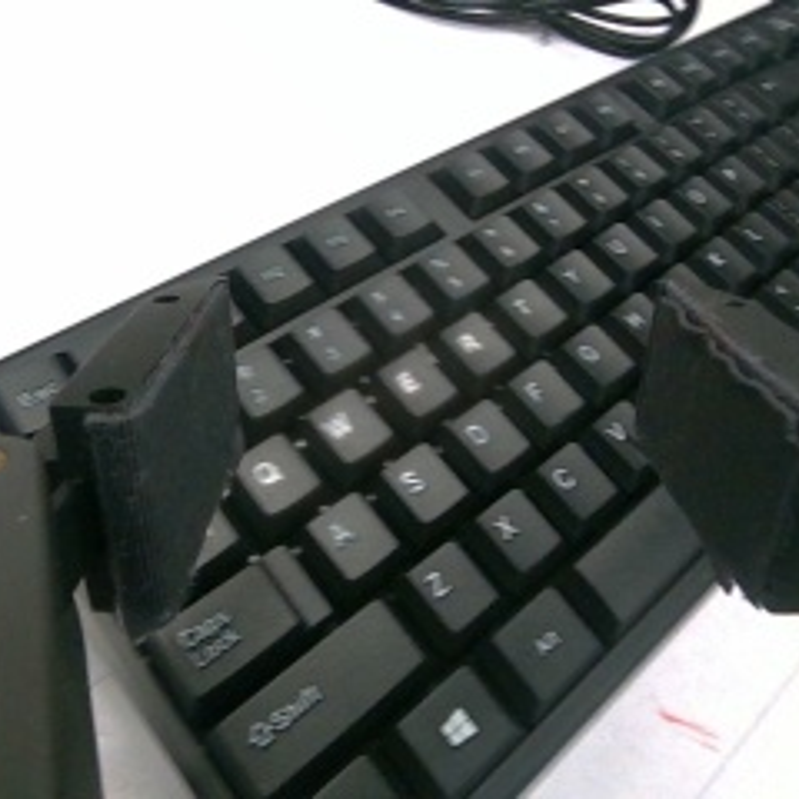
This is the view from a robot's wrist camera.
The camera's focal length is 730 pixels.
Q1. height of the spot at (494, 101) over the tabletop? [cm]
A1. 0.0 cm

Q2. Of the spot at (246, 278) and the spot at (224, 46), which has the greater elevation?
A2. the spot at (246, 278)

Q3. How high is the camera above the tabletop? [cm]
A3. 15.1 cm

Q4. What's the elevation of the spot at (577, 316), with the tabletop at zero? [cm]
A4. 1.7 cm

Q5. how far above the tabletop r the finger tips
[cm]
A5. 6.4 cm

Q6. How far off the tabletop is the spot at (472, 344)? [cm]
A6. 2.1 cm

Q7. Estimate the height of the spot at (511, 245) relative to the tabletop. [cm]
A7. 2.1 cm

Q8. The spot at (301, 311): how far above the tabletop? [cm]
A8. 1.6 cm

